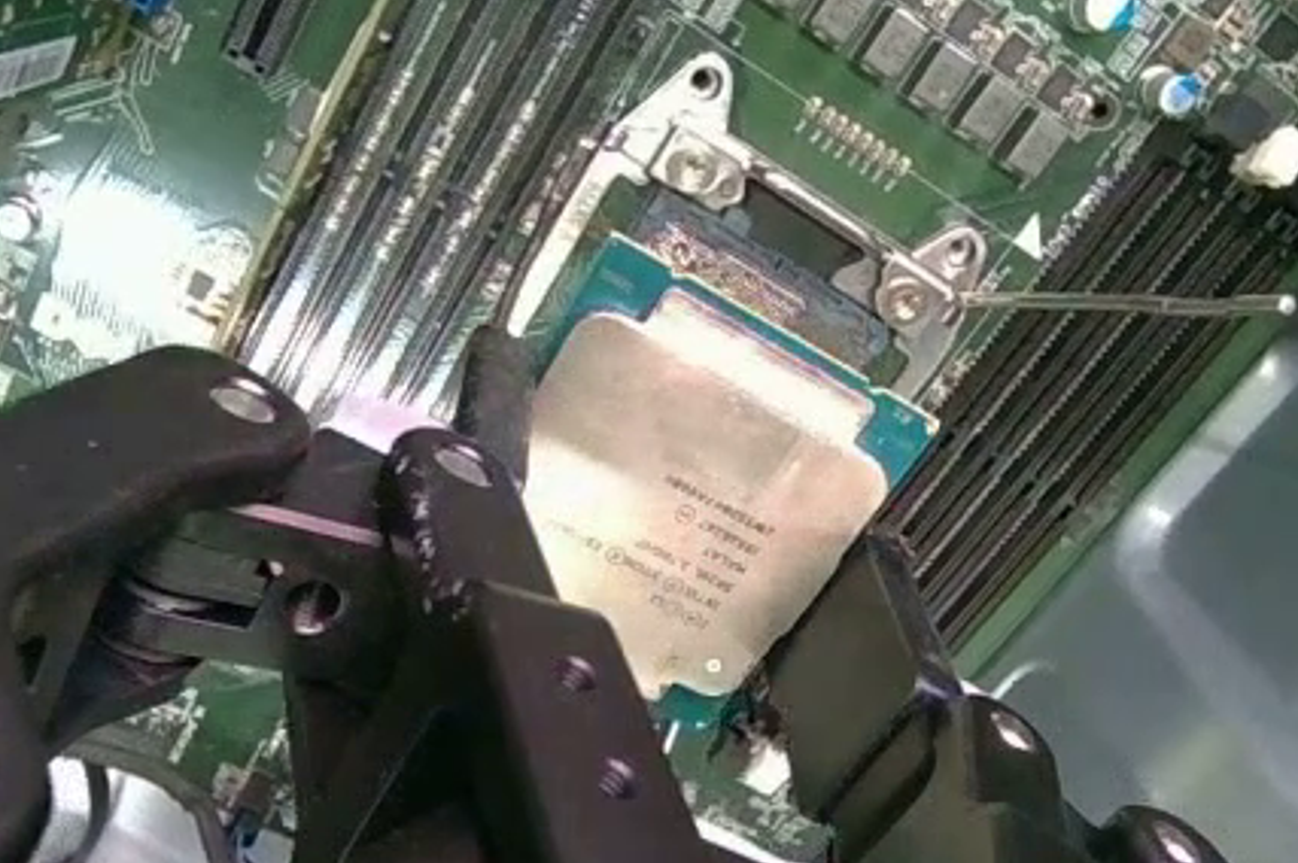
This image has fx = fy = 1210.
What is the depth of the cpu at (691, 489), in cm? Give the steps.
Actual span ≈ 4.2 cm
Opposite edges: (536, 388), (829, 579)
Apparent span = √((829 − 536)² + (579 − 388)²) = 350 px
Distance = focal length × actual span / apparent span = 1210 × 4.2 / 350 = 14.5 cm
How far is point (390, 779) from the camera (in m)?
0.092
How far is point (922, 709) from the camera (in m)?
0.125
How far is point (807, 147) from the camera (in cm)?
21.3
